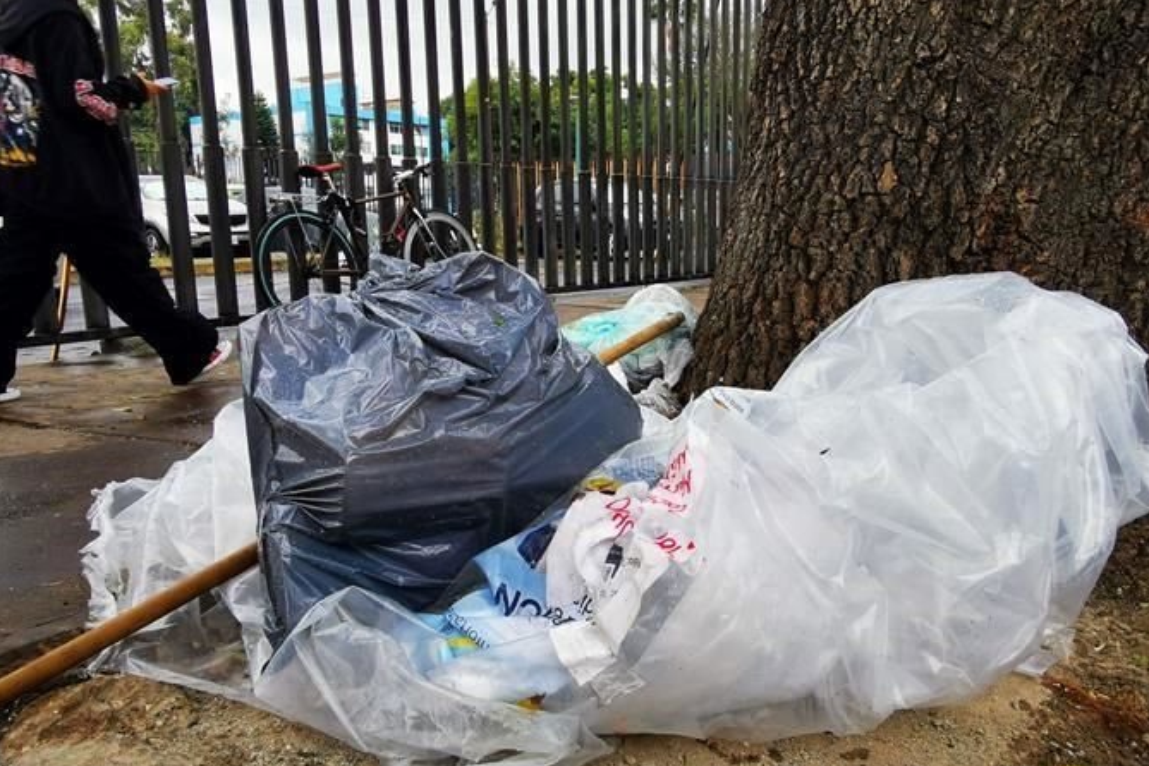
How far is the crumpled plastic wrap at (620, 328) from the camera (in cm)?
248.2
